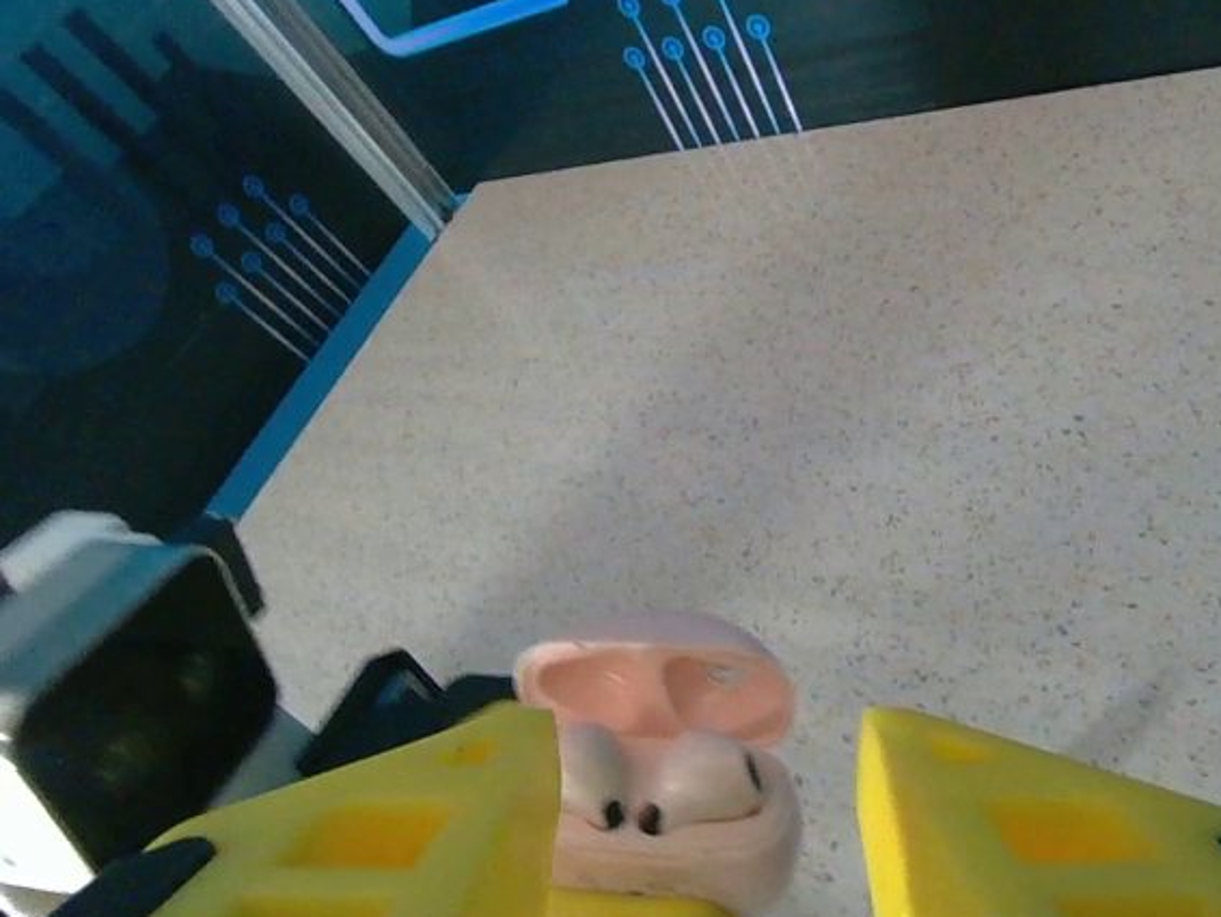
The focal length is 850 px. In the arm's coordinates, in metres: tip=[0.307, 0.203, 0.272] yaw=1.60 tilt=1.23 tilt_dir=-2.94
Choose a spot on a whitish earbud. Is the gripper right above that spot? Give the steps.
Whitish earbud: at (706, 777)
Where the gripper would land: below the picture
Error right in the picture ≈ -0.016 m
Error up in the picture ≈ 0.009 m
Picture right, in the arm's axes = (cos(yaw), sin(yaw)) = (cos(1.60), sin(1.60)) = (-0.029, 1.000)
Picture up, in the arm's axes = (-sin(yaw), cos(yaw)) = (-1.000, -0.029)
Move = error right × picture right + error up × picture up = -0.016 × (-0.029, 1.000) + 0.009 × (-1.000, -0.029) = (-0.009, -0.016) m
Goal = tip + move = (0.307, 0.203) + (-0.009, -0.016) = (0.298, 0.187) m
Length of the move = √((-0.009)² + (-0.016)²) = 0.018 m
Lined up (within 0.02 m)? 0.018 < 0.02, so yes
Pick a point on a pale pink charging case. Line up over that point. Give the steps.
Pale pink charging case: at (654, 676)
Where the gripper would land: below the picture
Error right in the picture ≈ -0.024 m
Error up in the picture ≈ 0.027 m
Picture right, in the arm's axes = (cos(yaw), sin(yaw)) = (cos(1.60), sin(1.60)) = (-0.029, 1.000)
Picture up, in the arm's axes = (-sin(yaw), cos(yaw)) = (-1.000, -0.029)
Move = error right × picture right + error up × picture up = -0.024 × (-0.029, 1.000) + 0.027 × (-1.000, -0.029) = (-0.026, -0.025) m
Goal = tip + move = (0.307, 0.203) + (-0.026, -0.025) = (0.281, 0.178) m
Length of the move = √((-0.026)² + (-0.025)²) = 0.036 m
Already lined up (within 0.02 m)? 0.036 ≥ 0.02, so no
